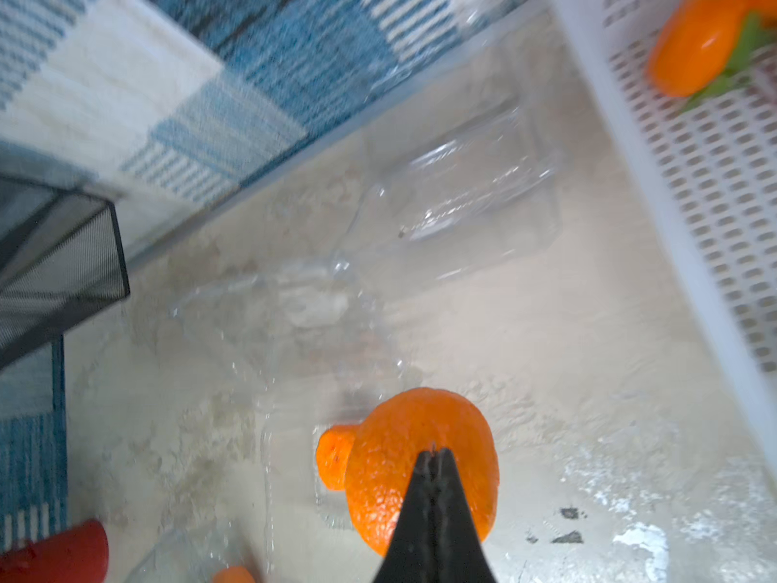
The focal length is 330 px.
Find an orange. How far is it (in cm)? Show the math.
Location: (698, 37)
Endpoints: (664, 26), (728, 59)
Size in pixels = √((728 − 664)² + (59 − 26)²) = 72 px
Actual size ≈ 4.5 cm
Distance from the camera = focal length × actual size / size in pixels = 330 × 4.5 / 72 = 20.6 cm
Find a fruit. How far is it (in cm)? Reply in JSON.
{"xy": [336, 442], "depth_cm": 30.1}
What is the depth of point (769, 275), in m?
0.223
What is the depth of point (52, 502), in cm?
51.1
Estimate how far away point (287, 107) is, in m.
0.374
